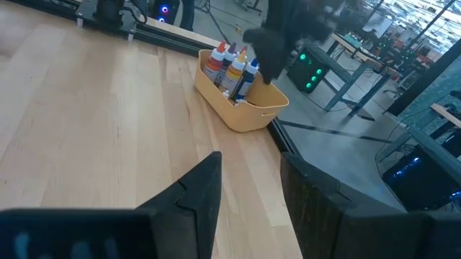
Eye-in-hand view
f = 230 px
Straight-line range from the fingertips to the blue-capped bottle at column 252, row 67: 44cm.
